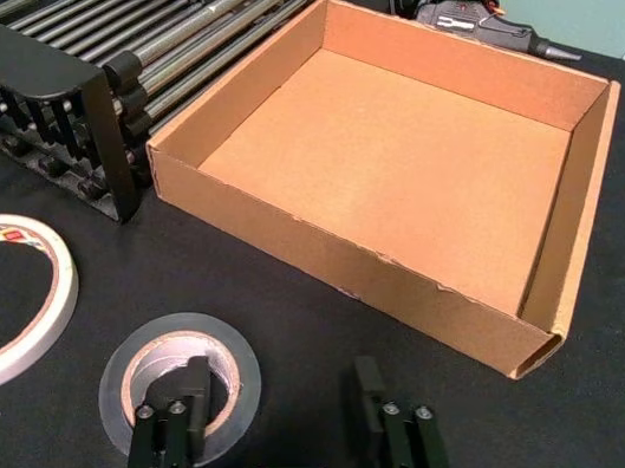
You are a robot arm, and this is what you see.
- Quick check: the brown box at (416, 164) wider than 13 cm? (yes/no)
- Yes
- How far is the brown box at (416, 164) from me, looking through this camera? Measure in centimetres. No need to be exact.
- It's 28 cm away.
